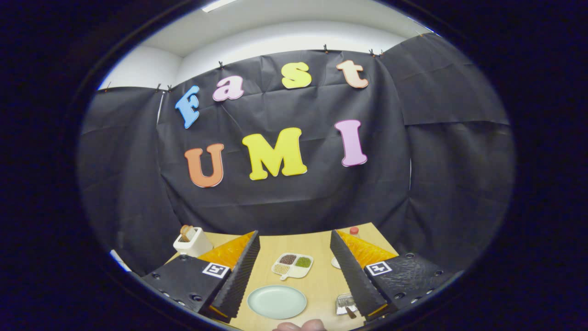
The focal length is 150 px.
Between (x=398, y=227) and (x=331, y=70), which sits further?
(x=398, y=227)

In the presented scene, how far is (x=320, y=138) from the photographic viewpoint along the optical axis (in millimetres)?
786

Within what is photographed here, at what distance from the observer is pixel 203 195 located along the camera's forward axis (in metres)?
0.789

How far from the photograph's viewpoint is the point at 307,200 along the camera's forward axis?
82.2 centimetres

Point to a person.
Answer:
(315, 325)

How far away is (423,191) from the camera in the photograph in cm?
65.4

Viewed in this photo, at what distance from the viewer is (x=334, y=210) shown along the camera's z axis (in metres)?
0.842

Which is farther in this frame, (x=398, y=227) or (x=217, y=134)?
(x=398, y=227)

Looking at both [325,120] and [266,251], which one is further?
[325,120]

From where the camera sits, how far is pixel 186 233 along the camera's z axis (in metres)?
0.468

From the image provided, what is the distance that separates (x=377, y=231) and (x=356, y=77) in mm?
1099

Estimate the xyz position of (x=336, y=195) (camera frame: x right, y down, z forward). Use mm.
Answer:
(219, 179, 828)

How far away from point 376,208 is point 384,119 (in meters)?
0.670

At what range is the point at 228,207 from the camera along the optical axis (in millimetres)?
807

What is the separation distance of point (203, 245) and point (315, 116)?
970 mm

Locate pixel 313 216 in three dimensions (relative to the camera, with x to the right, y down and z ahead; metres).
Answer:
(0.094, 0.325, 0.839)

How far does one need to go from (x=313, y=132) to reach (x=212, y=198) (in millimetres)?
758

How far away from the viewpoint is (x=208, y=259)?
7.1 centimetres
